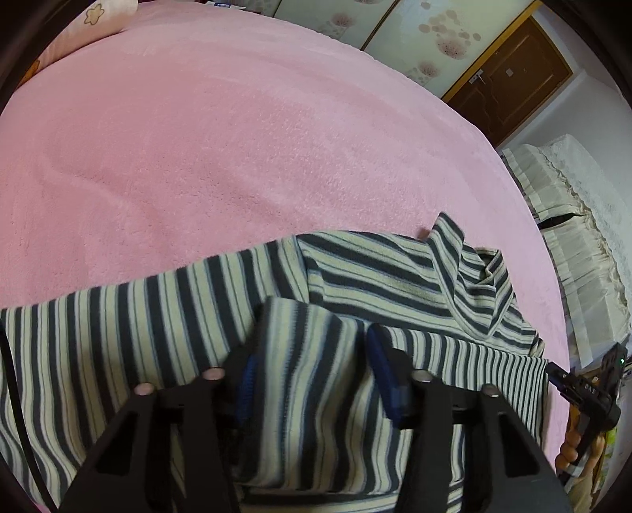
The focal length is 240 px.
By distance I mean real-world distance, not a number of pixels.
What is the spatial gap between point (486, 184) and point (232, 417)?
619mm

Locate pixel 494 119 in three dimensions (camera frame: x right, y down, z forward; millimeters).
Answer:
(1913, -1573, 1681)

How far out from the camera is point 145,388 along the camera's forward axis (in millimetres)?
61

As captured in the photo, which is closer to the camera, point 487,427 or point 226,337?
point 487,427

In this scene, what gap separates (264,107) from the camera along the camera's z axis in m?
0.209

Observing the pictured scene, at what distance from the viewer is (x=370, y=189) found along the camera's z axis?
0.211 m

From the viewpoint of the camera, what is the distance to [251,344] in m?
0.103

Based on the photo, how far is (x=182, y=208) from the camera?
0.130 metres

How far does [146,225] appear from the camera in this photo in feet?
0.380

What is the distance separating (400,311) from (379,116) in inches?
12.77

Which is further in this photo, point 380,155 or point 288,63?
point 288,63

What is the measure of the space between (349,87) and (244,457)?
19.63 inches

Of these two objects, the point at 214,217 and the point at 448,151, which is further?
the point at 448,151

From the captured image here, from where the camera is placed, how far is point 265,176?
6.57 inches

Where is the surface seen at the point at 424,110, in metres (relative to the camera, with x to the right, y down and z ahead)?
(0.304, -0.437, 0.521)

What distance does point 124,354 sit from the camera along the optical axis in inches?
3.28

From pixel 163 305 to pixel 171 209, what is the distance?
0.061 metres

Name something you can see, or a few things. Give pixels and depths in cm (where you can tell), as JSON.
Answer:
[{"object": "covered sofa", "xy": [572, 236]}, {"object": "pink blanket", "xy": [237, 138], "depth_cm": 17.3}]
